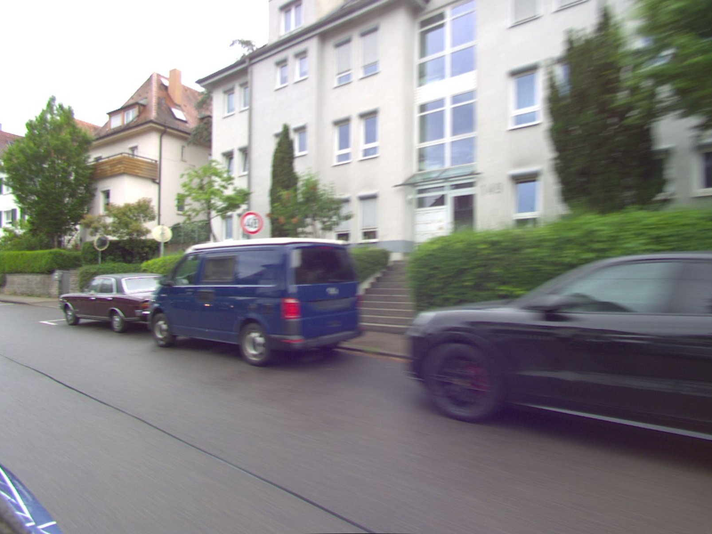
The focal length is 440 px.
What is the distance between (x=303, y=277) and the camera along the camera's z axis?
673 cm

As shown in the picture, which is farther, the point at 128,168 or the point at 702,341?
the point at 128,168

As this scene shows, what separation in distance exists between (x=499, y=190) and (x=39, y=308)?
58.9 ft

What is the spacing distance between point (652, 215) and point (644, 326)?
411 cm

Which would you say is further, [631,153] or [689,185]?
[689,185]

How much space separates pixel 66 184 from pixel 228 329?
23.5 meters

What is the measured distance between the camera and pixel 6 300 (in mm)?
21383

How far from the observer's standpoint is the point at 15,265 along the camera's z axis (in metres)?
25.5

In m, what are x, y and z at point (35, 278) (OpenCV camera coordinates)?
(-17.30, 0.62, 24.27)

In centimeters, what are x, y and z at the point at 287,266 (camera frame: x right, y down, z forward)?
(-102, -1, 667)

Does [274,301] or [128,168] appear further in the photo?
[128,168]

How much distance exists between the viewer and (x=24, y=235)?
30.3m

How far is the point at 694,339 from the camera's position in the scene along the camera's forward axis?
3.18m

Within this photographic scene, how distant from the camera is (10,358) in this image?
8.19 metres

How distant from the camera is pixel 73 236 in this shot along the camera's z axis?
31.0m

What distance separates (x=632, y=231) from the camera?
6.70 meters

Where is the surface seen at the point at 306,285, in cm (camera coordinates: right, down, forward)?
(-76, 27, 679)

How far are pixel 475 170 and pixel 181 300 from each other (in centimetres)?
866

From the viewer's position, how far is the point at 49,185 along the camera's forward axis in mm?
24871

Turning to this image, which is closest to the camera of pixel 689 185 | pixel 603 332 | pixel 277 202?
pixel 603 332

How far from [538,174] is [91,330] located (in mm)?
12274

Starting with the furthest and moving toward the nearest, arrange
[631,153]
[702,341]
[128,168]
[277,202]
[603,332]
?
[128,168] → [277,202] → [631,153] → [603,332] → [702,341]

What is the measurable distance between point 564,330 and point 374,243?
36.8 ft
